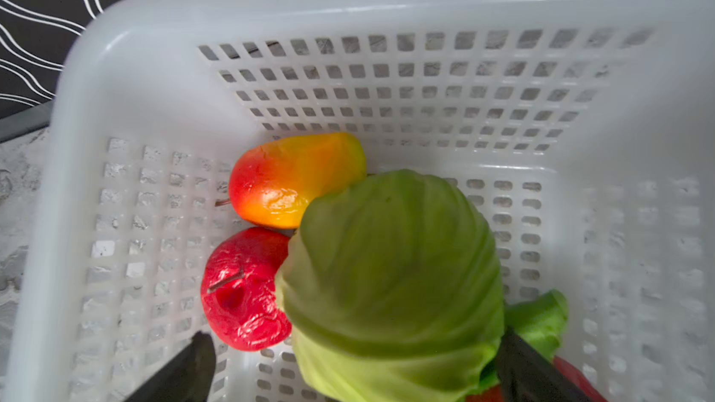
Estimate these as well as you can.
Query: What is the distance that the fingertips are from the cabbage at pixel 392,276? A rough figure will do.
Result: approx. 1 inch
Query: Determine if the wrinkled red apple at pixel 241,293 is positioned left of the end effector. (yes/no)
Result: yes
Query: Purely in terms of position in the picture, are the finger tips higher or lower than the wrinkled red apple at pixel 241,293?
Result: lower
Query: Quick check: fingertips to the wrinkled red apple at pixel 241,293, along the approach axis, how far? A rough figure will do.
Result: approx. 2 inches
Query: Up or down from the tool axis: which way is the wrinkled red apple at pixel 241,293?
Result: down
